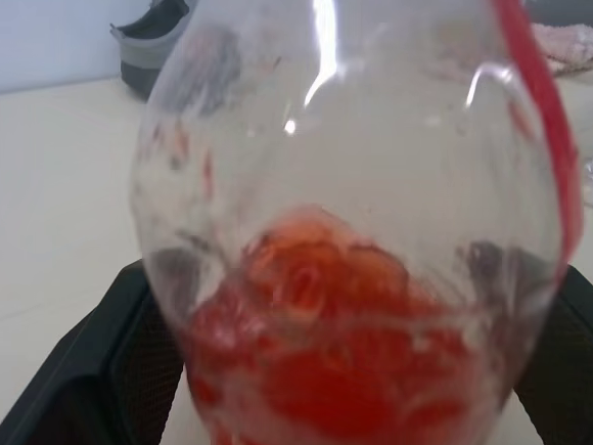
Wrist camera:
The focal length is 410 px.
Is point (179, 2) out past 20 centimeters from the camera?
A) Yes
B) No
-> A
Which is nearer to us in this shot, point (132, 63) or point (326, 375)?
A) point (326, 375)
B) point (132, 63)
-> A
How far does point (171, 2) lie from the point of view of this shot?
A) 72.1 centimeters
B) 258.1 centimeters
C) 136.4 centimeters
D) 38.1 centimeters
-> D
What's the distance from my viewpoint to point (123, 56)?
A) 38.1 centimeters
B) 20.2 centimeters
-> A
What depth would a depth sensor at the camera report for point (180, 14)?
A) 36.5 centimeters
B) 9.1 centimeters
C) 18.3 centimeters
-> A
